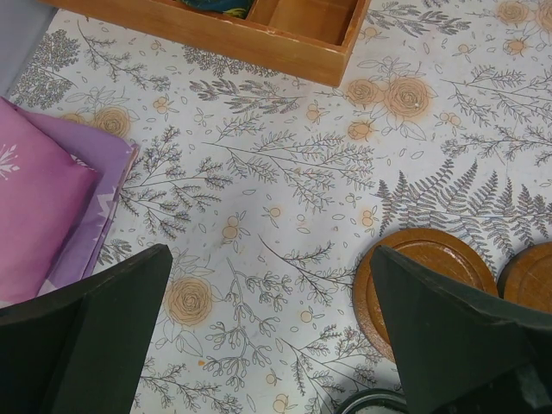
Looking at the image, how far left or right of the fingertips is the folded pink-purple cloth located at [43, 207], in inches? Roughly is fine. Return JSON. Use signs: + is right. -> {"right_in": -7}
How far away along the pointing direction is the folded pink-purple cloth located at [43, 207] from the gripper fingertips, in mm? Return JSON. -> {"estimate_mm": 82}
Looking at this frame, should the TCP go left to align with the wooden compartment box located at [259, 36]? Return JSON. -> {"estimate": true}
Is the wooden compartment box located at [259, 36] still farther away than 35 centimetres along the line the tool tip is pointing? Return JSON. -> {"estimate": false}
